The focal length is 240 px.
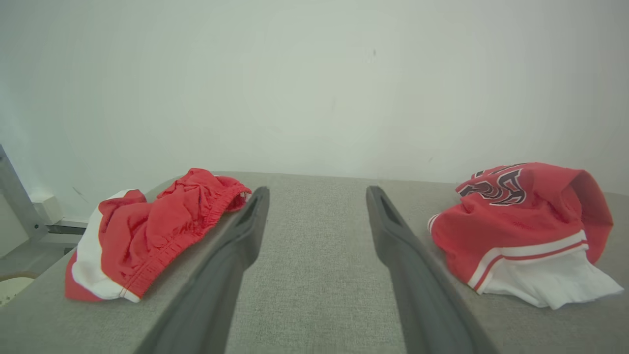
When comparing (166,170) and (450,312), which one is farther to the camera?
(166,170)

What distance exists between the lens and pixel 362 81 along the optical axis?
560mm

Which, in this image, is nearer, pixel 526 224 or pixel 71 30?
pixel 526 224

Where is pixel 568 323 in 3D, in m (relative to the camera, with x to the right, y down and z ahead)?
(0.244, 0.130, 0.207)

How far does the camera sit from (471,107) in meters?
0.569

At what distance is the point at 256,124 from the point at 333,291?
0.495 metres

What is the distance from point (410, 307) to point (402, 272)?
0.034 feet

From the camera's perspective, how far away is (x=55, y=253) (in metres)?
0.670

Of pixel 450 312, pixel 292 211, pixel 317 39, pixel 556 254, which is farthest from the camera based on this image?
pixel 317 39

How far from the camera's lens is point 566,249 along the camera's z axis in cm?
20.6

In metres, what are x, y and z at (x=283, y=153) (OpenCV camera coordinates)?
(-0.082, -0.094, 0.645)

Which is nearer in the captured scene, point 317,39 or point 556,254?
point 556,254

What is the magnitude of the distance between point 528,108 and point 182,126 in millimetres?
888

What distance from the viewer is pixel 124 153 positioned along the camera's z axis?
66.4 cm

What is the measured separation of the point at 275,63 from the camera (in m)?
0.554

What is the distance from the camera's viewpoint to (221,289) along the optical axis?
0.218 ft

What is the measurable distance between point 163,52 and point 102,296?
571mm

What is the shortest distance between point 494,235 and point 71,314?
1.383 feet

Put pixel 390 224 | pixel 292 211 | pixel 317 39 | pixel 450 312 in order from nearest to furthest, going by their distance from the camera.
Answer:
pixel 450 312 < pixel 390 224 < pixel 292 211 < pixel 317 39

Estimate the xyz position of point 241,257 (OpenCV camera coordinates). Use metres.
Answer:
(-0.025, 0.024, 0.081)

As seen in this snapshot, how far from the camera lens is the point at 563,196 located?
21.4 centimetres

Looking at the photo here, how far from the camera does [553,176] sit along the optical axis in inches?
8.69

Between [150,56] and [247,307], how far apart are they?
2.105 feet
